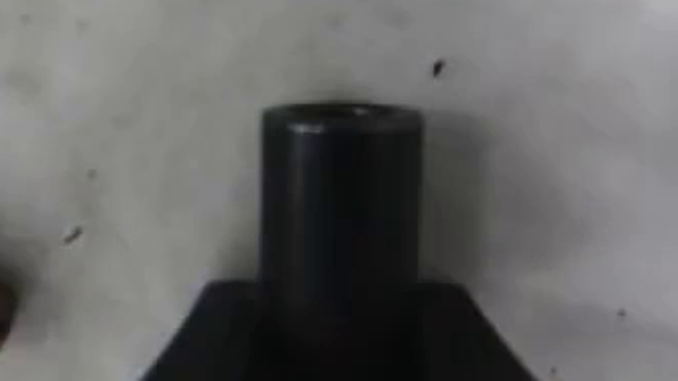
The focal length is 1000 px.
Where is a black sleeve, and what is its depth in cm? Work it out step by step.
Position in the image: (343, 247)
Edge pixels: (259, 264), (418, 267)
Apparent size = sqrt((418 - 259)**2 + (267 - 264)**2) = 159 px
Actual size ~ 1.7 cm
Depth = focal length * actual size / apparent size = 1000 * 1.7 / 159 = 10.7 cm
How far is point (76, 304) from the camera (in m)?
0.120
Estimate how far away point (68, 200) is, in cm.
11.9
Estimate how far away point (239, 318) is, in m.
0.109
